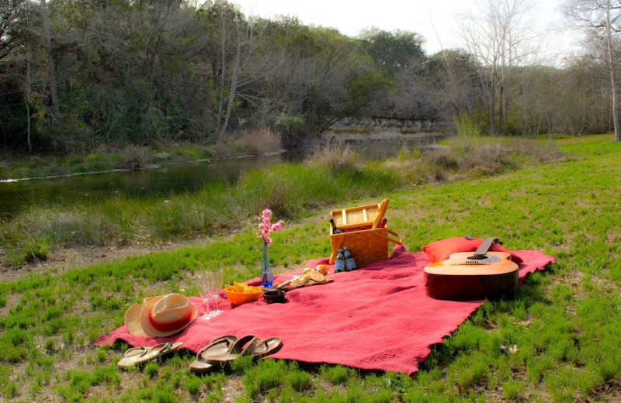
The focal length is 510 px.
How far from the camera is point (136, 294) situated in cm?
606

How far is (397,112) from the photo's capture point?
53.3 meters

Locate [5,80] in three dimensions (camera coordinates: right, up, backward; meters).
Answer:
(-13.41, 5.35, -22.47)

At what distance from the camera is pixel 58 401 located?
354cm

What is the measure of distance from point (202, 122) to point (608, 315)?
105 ft

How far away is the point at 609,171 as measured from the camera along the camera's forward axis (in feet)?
41.6

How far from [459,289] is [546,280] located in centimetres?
109

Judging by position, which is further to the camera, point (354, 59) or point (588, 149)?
point (354, 59)

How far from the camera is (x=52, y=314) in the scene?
17.6 ft

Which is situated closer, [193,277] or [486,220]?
[193,277]

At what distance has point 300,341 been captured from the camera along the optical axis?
3912mm

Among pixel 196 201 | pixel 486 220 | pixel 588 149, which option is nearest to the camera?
pixel 486 220

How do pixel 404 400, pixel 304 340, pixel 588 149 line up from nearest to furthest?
pixel 404 400 → pixel 304 340 → pixel 588 149

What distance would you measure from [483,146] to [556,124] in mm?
21545

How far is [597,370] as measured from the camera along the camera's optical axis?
3.22m

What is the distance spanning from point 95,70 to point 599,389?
28.7 metres

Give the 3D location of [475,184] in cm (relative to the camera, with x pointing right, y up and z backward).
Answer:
(416, 42, -1286)

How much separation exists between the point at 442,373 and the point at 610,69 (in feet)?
101

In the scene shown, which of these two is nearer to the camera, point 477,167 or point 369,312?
point 369,312

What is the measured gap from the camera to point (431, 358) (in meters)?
3.54

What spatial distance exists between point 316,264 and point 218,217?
14.0 feet

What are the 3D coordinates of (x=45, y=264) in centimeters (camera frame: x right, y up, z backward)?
(-405, -97, -780)

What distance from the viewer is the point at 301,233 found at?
9.11 metres
